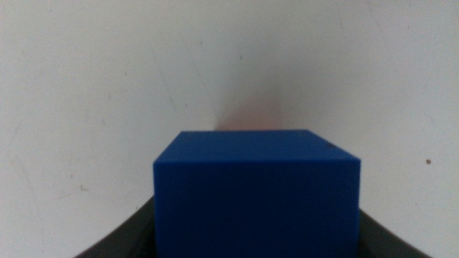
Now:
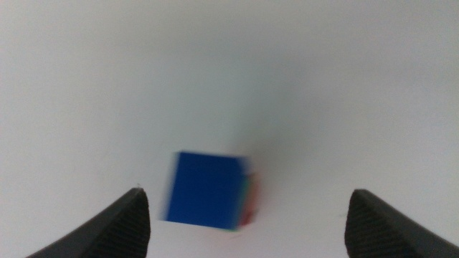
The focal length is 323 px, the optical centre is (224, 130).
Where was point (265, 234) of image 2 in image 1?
hidden
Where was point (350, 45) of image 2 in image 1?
out of view
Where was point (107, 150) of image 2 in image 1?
[31, 114]
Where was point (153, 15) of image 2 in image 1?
out of view
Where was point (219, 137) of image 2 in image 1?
[220, 66]
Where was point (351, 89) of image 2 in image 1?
out of view
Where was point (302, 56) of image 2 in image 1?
out of view
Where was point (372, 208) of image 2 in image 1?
on the gripper
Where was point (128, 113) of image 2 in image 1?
[52, 44]
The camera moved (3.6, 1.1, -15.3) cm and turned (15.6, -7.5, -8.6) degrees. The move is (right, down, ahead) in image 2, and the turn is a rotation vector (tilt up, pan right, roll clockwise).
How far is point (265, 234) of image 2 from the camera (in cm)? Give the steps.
Match in image 1: hidden, so can't triangulate
Depth by eye: about 34.9 cm
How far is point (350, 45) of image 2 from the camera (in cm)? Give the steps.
Match in image 1: out of view, so can't triangulate
Depth by eye: about 40.5 cm
